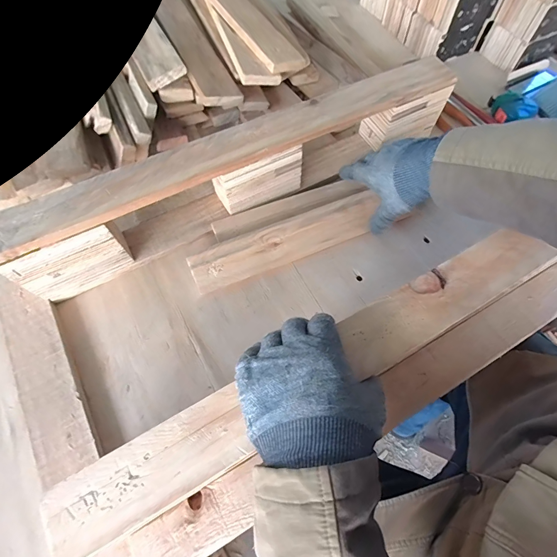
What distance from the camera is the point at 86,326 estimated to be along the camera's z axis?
1.459 feet

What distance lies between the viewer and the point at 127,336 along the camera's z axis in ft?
1.448

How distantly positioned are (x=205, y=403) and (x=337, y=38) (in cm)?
72.3

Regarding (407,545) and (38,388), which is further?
(38,388)

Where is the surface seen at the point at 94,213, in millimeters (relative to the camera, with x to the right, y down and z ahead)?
(-204, -72, 387)

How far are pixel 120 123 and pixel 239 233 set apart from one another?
226 mm

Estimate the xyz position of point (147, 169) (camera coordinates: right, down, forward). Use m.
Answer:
(-0.159, -0.133, 0.421)

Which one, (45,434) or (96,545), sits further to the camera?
(45,434)

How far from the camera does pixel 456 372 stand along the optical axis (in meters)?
0.393

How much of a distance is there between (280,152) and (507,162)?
10.32 inches

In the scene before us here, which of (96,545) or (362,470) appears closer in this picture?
(362,470)

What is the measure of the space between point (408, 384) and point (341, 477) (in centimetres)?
21.2

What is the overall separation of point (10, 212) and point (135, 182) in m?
0.137

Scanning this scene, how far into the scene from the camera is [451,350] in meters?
0.407

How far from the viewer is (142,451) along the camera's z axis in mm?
275

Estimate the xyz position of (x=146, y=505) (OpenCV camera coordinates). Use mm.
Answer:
(-102, 177, 256)

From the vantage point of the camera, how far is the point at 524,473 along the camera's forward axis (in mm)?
239

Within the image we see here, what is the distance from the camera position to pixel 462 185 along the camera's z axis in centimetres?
34.0

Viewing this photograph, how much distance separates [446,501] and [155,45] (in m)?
0.733

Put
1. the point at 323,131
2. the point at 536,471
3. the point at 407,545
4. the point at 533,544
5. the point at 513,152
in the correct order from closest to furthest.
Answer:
the point at 533,544 < the point at 536,471 < the point at 513,152 < the point at 407,545 < the point at 323,131

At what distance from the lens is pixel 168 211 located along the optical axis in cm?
51.6

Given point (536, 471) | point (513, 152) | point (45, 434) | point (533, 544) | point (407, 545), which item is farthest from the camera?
point (45, 434)

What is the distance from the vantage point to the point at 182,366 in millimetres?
422
